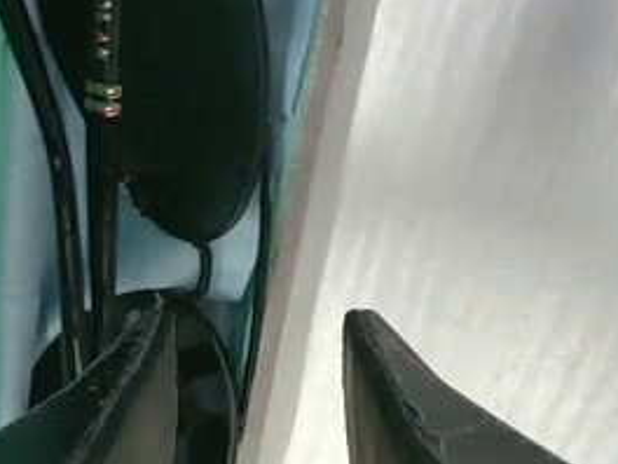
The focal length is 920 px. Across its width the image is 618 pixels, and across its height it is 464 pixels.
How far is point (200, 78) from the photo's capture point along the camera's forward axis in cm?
14.8

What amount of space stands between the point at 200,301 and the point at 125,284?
15 mm

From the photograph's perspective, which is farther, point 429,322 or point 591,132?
point 429,322

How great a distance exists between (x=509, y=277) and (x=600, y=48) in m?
0.04

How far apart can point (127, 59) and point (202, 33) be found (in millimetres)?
13

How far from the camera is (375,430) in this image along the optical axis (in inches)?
4.12

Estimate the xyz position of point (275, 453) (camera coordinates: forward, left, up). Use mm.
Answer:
(202, 8, -49)

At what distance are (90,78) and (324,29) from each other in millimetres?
44

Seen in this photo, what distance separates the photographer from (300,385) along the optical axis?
194mm

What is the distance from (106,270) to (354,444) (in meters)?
0.06

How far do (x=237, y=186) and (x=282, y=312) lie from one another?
1.53 inches

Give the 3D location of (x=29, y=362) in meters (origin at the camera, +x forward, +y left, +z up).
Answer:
(0.189, 0.059, -0.027)

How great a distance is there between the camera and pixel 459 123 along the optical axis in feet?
0.54

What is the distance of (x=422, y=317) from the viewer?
18.1 centimetres

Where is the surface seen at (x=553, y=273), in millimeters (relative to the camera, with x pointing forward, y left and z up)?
(171, -45, -8)

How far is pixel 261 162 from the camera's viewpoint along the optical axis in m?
0.16

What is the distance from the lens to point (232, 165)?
0.508ft

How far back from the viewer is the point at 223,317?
17.7 cm

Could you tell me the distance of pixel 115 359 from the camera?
0.12m
